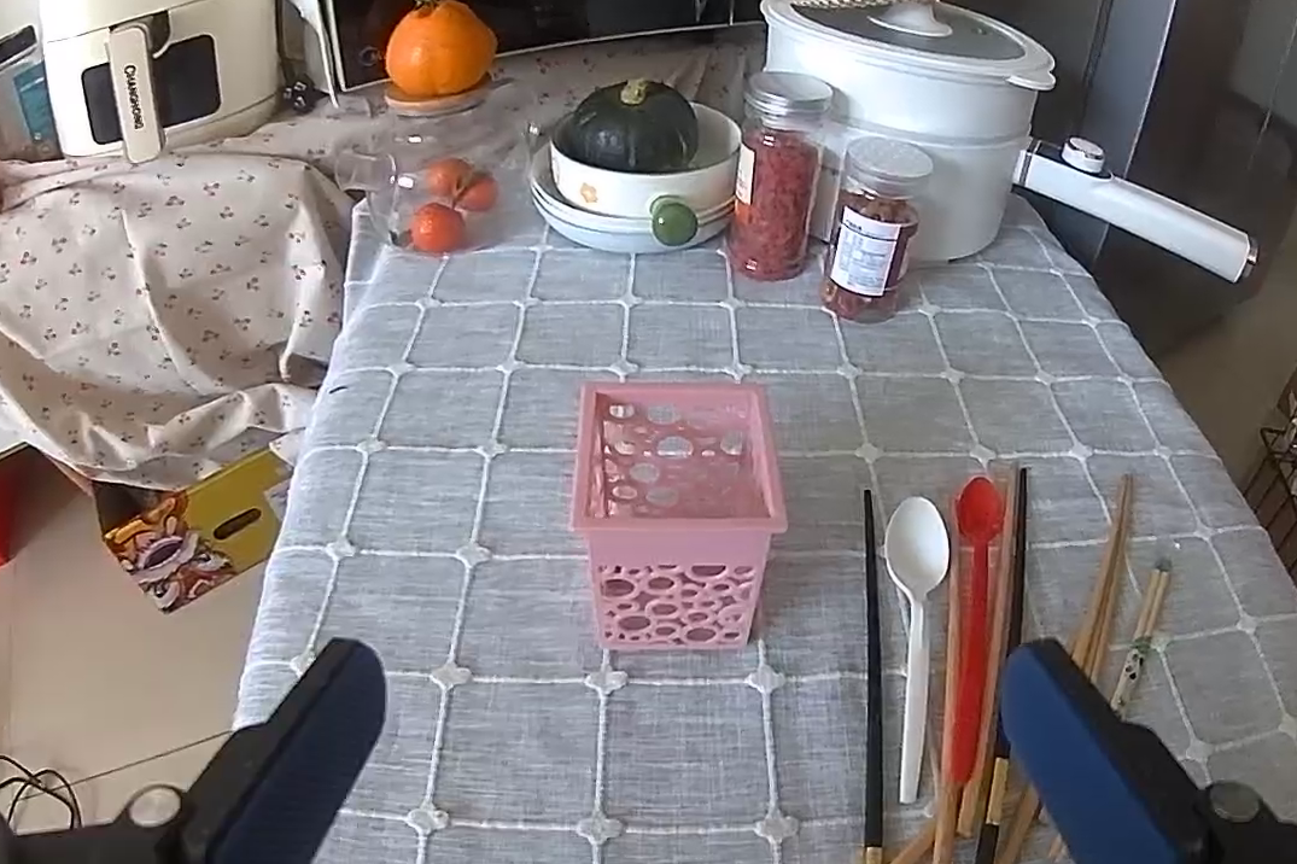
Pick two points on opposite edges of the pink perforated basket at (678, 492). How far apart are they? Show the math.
Physical size ≈ 11.5 cm
Edges: (678, 384), (678, 647)
Apparent size = 647 − 384 = 263 px
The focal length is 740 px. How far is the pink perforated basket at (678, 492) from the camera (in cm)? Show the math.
Depth = focal length × physical size / apparent size = 740 × 11.5 / 263 = 32.4 cm
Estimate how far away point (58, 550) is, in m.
0.67
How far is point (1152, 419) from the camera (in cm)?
44.9
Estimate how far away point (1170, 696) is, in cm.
30.5
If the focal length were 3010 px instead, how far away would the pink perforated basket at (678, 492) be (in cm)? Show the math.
Depth = focal length × physical size / apparent size = 3010 × 11.5 / 263 = 131.6 cm
